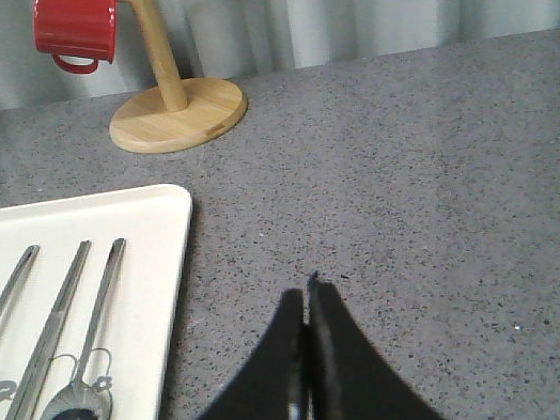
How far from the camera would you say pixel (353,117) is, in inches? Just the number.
20.8
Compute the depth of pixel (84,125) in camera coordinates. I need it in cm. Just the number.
60.6
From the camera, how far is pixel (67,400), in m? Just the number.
0.312
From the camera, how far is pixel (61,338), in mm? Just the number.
365
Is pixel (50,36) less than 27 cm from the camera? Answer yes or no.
no
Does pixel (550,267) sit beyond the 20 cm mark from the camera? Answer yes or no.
yes
